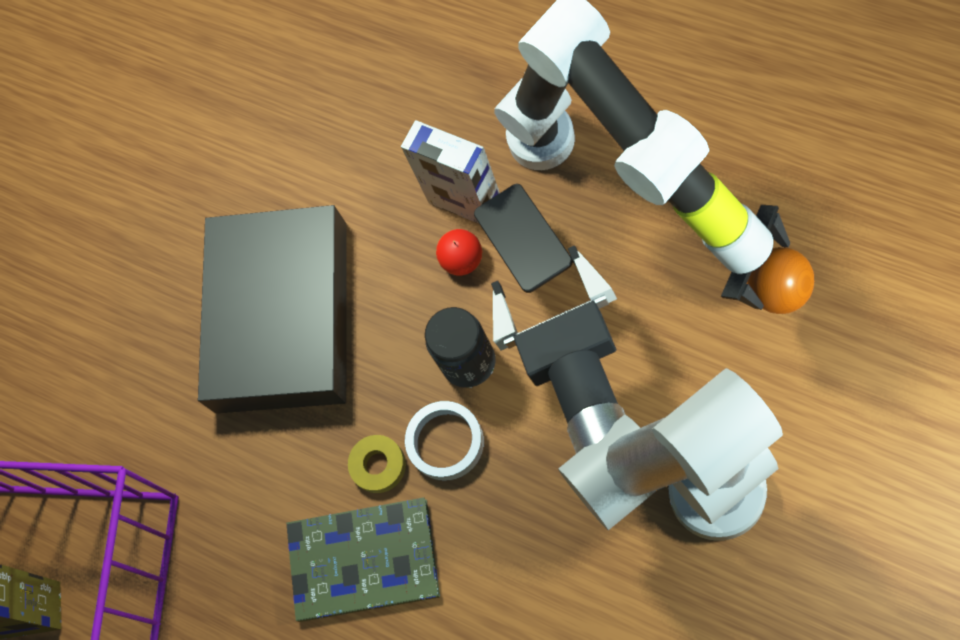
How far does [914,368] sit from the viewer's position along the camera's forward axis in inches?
63.42

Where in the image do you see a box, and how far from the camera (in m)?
(274, 310), 1.704 m

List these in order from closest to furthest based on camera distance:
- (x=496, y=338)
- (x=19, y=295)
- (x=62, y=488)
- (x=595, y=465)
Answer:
(x=595, y=465)
(x=496, y=338)
(x=62, y=488)
(x=19, y=295)

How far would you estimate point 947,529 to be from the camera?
1.544m

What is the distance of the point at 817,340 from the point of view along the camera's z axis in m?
1.642

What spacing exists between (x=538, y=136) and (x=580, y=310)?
0.879 feet

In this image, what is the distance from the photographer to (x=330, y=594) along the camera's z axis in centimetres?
162.3

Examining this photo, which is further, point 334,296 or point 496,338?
point 334,296

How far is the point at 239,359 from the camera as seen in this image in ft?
5.543

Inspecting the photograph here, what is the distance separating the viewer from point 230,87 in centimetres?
190.2

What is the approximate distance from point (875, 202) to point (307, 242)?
2.423 feet

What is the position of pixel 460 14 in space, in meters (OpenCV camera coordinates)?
(-0.028, -0.437, 1.878)

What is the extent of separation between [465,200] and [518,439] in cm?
31.6

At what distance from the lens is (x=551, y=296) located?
67.64 inches

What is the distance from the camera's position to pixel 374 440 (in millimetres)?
1674

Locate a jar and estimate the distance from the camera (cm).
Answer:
[459,347], 158.5 cm

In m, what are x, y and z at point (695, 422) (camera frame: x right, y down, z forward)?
(0.211, 0.100, 1.286)

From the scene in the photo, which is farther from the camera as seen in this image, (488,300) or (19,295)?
(19,295)

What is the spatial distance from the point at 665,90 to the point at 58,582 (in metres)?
1.034
